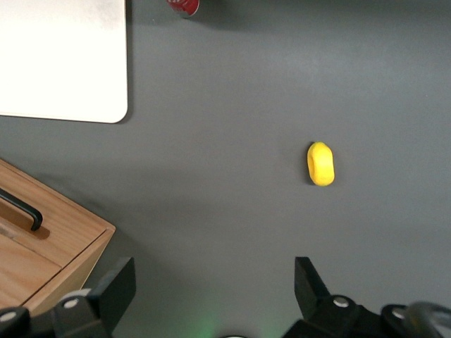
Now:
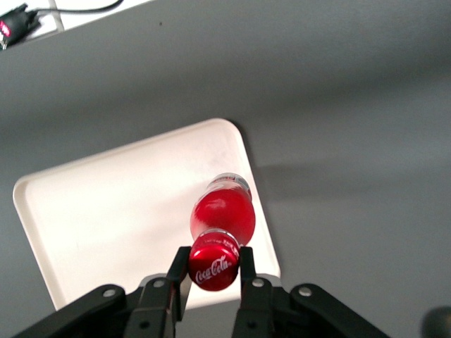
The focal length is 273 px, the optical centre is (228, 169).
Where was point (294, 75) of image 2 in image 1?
out of view
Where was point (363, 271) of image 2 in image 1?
[185, 133]
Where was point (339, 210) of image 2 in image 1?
[180, 80]
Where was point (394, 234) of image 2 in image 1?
[213, 112]
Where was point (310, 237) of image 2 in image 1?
[155, 95]
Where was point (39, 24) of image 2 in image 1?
out of view
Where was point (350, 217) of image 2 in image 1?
[187, 89]
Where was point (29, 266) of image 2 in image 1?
out of view
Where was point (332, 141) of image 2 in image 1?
[190, 25]
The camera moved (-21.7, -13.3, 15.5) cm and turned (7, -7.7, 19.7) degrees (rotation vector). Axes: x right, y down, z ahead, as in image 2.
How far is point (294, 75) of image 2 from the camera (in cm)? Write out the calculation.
Match in image 1: out of view, so can't triangulate
Depth by eye ~ 36.0 cm
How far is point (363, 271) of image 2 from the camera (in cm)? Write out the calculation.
Match in image 1: (185, 133)
Lens distortion: small
Corrected for the turn = (185, 133) rotated by (-7, 7.7, -19.7) degrees = (218, 176)
Shift in x = 218 - 363 = -145 px
Pixels from centre = 218 - 228 = -10 px
Depth = (focal length * move right - pixels from centre * move ahead) / shift = (273 * (-21.7) - (-10) * 15.5) / (-145) = (-5924.1 - (-155)) / (-145) = -5769.1 / (-145) = 39.8 cm
